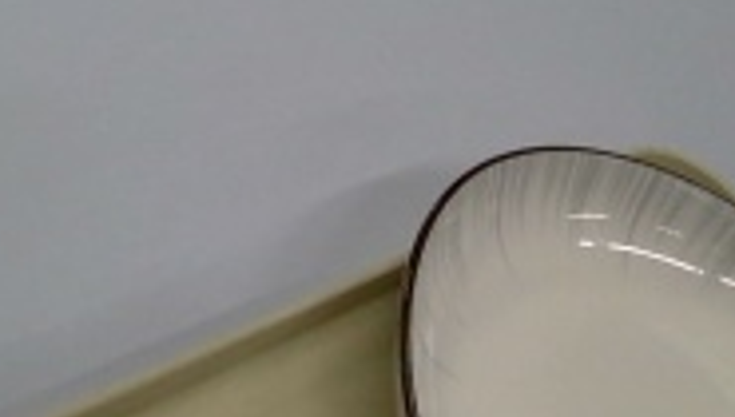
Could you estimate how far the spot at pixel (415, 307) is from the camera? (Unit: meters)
0.215m
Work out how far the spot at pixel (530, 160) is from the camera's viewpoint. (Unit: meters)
0.260m
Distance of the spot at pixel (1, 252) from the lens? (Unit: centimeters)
19.1cm
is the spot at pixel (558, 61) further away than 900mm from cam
nope
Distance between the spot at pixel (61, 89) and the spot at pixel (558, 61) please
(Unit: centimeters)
20.9cm
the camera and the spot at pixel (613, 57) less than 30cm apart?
nope
